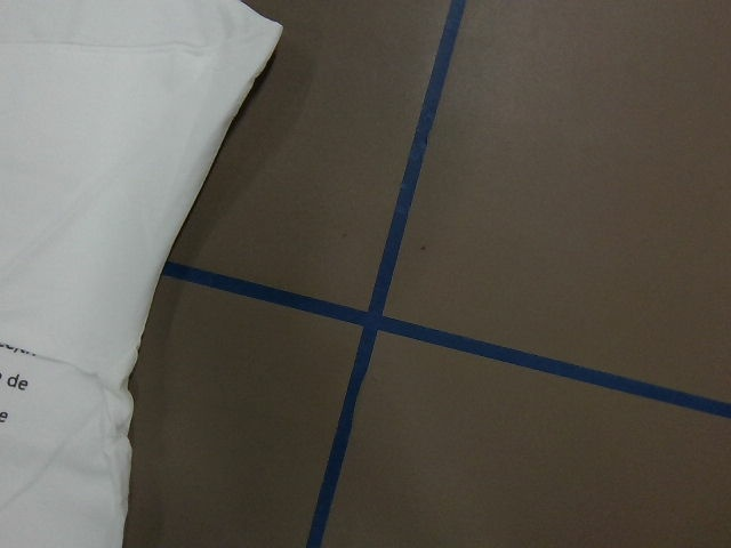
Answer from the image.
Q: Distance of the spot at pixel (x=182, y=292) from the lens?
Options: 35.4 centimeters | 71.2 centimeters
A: 35.4 centimeters
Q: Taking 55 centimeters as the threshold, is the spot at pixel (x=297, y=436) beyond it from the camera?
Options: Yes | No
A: No
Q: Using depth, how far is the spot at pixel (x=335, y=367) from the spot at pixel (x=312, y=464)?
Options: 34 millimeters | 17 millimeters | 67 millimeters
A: 67 millimeters
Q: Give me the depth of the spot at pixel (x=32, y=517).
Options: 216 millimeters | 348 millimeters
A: 348 millimeters
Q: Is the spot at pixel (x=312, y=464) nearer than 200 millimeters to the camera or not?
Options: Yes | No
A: No
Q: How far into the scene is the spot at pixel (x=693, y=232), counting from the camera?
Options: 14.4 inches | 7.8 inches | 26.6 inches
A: 14.4 inches
